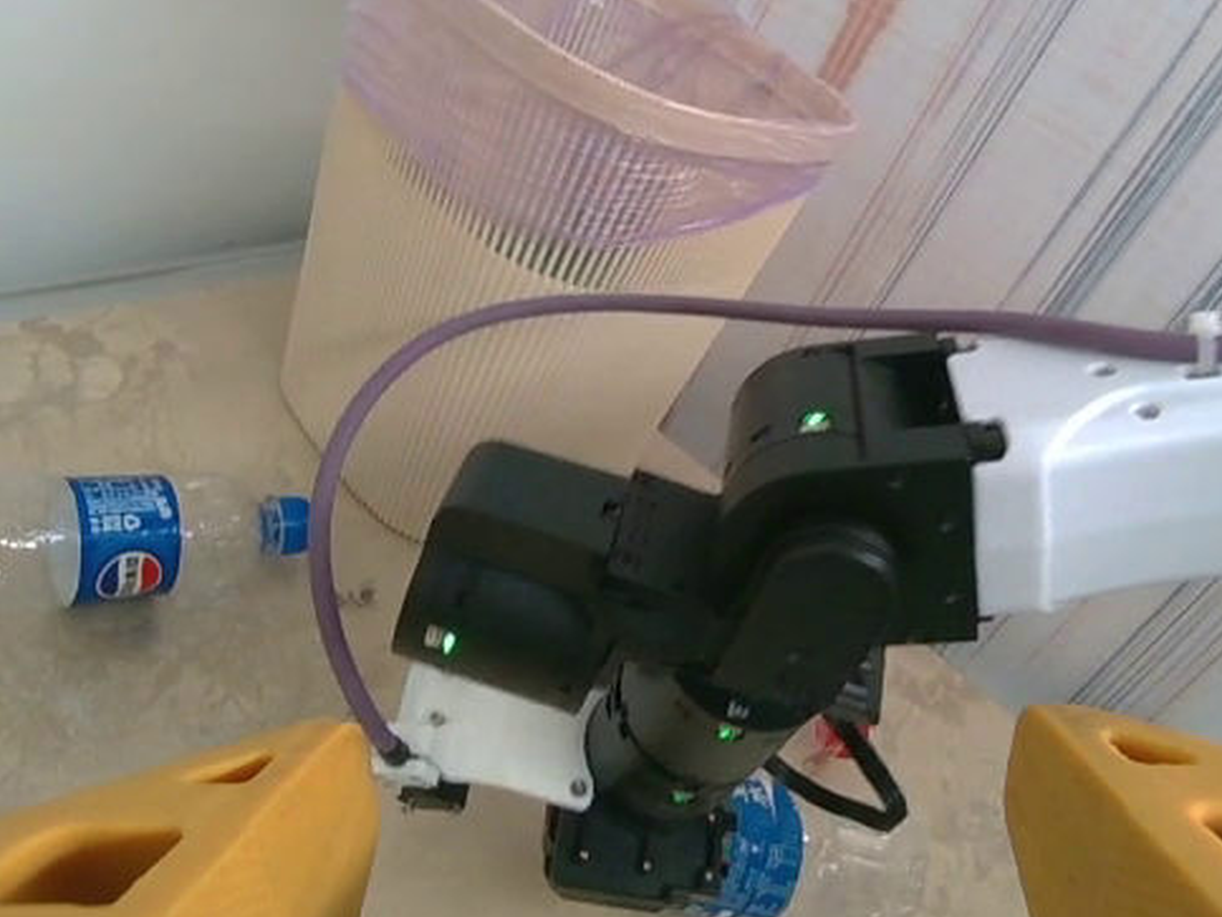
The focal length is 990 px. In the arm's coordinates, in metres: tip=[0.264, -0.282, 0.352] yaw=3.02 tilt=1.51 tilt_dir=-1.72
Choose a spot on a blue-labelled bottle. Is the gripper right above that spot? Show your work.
Blue-labelled bottle: pixel (31, 539)
Going straight down, the gripper lands: below the image
Error right in the image ≈ -0.174 m
Error up in the image ≈ 0.258 m
Image right, in the arm's axes = (cos(yaw), sin(yaw)) = (cos(3.02), sin(3.02)) = (-0.993, 0.121)
Image up, in the arm's axes = (-sin(yaw), cos(yaw)) = (-0.121, -0.993)
Move = error right · image right + error up · image up = -0.174 · (-0.993, 0.121) + 0.258 · (-0.121, -0.993) = (0.142, -0.277) m
New position = tip + move = (0.264, -0.282) + (0.142, -0.277) = (0.406, -0.559) m
Distance to move = √(0.142² + (-0.277)²) = 0.311 m
Lined up (within 0.02 m)? 0.311 ≥ 0.02, so no
